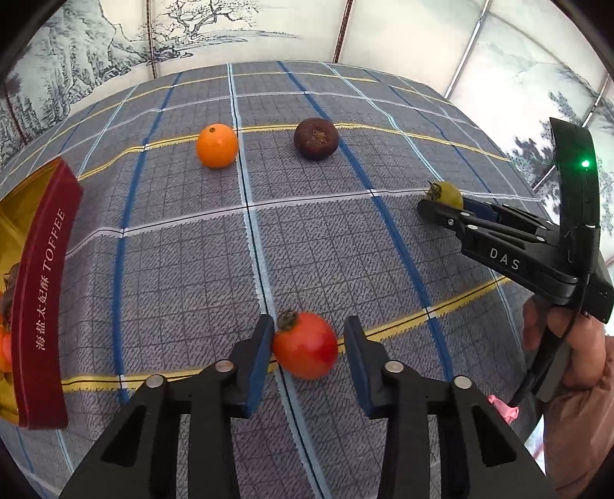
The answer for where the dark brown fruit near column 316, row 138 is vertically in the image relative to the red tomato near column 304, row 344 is up.
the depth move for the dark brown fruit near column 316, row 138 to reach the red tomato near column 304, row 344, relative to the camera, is closer
